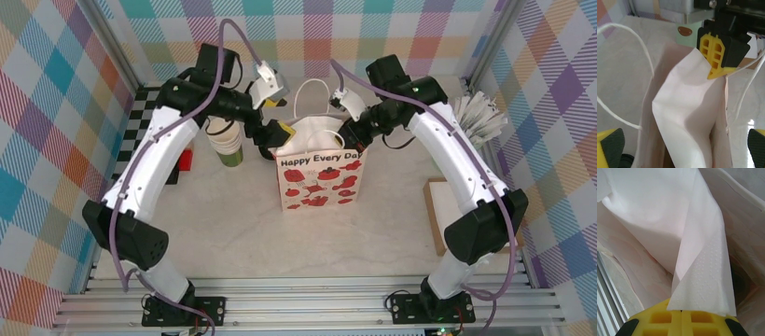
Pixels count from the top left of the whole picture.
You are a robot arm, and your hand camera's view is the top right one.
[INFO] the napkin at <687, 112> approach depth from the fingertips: 4.1 inches
